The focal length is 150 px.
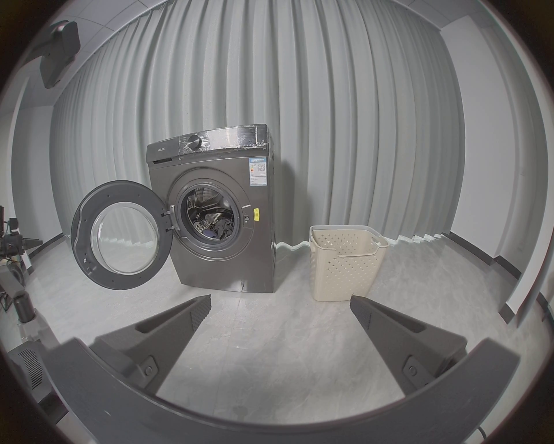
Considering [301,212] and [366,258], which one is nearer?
[366,258]

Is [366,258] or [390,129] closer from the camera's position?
[366,258]

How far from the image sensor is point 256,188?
23.45 inches

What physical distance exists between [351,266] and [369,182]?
828 mm

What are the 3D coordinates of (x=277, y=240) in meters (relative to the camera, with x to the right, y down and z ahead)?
(0.003, 0.157, 1.295)

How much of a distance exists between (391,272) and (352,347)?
0.692 meters

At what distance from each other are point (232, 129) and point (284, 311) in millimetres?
872

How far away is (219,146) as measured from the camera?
20.79 inches

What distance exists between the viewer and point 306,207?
1220 mm

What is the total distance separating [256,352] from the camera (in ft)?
1.631

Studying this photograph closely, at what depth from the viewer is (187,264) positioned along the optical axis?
0.760m

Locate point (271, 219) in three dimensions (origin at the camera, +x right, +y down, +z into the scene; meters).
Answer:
(-0.023, -0.010, 0.696)

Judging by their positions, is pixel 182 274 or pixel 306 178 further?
pixel 306 178

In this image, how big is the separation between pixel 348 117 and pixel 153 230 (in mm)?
1412

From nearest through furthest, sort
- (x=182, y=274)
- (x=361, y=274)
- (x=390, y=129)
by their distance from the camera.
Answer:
(x=361, y=274), (x=182, y=274), (x=390, y=129)

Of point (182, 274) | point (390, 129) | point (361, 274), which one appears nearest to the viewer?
point (361, 274)

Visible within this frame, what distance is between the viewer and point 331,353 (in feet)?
1.545

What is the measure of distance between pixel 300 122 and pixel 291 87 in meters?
0.277

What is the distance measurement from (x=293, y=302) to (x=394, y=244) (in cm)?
122.9

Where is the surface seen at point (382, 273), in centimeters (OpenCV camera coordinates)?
(75.8, 37.0, 90.3)

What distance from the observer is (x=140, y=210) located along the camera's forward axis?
492mm

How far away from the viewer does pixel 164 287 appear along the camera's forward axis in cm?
80.1

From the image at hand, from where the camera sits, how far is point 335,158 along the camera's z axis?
1.061 metres
